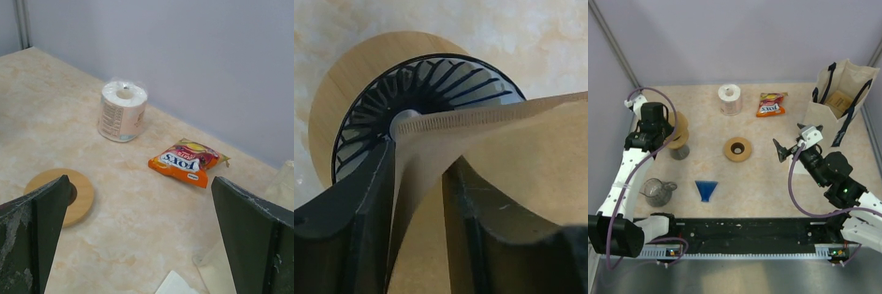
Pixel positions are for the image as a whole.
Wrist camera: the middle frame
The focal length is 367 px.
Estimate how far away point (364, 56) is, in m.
0.211
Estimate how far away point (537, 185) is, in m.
0.150
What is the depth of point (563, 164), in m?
0.147
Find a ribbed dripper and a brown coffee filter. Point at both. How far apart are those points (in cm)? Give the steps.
Ribbed dripper: pixel (431, 83), depth ≈ 17.9 cm
Brown coffee filter: pixel (535, 158), depth ≈ 14.7 cm
Gap in the image plane ≈ 5.1 cm
Depth gap = 17.9 - 14.7 = 3.2 cm
Total distance = √(gap in the image plane² + depth gap²) = √(5.1² + 3.2²) = 6.0 cm
